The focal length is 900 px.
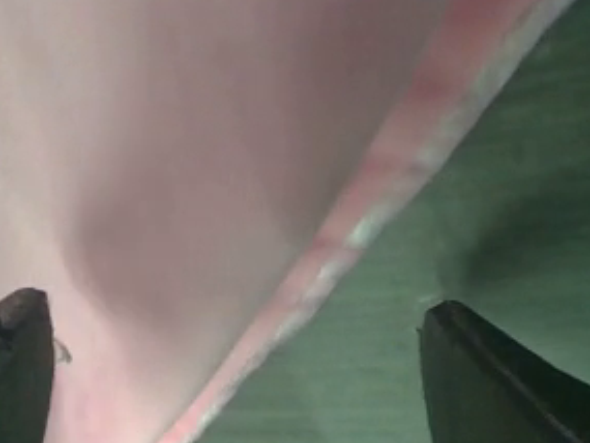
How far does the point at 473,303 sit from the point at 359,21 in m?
0.054

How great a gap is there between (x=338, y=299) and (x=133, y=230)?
4.0 centimetres

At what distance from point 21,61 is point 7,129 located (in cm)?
1.4

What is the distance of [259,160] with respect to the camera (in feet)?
0.479

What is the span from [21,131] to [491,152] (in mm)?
81

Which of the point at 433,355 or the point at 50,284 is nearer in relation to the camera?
the point at 433,355

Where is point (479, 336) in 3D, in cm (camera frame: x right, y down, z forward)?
(2.5, 1.6, 12.4)

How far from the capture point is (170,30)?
0.140 meters

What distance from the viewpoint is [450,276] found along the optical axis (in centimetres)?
15.4

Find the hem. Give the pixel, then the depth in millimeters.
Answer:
[367, 228], 153 millimeters

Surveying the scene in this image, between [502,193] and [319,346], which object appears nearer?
[502,193]

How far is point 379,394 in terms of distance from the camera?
175 mm

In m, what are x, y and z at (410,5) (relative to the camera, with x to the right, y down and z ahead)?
(0.016, -0.031, 0.128)

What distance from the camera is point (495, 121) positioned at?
0.136 m

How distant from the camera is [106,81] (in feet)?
0.485

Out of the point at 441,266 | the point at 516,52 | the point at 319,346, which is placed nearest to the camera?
the point at 516,52

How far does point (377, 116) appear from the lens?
13.9 centimetres

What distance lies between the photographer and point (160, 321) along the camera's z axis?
0.551ft
